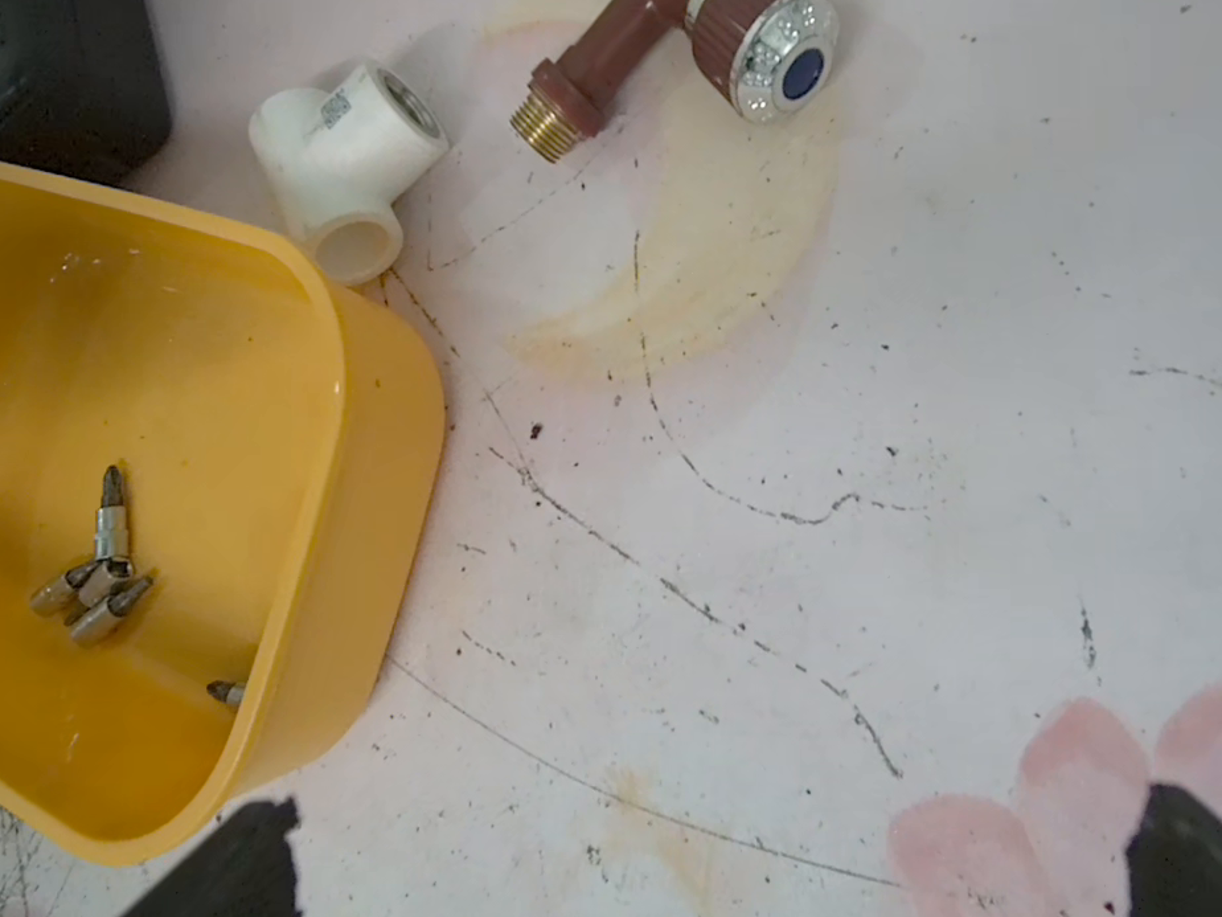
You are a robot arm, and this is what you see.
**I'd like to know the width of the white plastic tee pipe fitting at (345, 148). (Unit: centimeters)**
6

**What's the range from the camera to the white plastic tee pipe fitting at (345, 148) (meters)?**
0.29

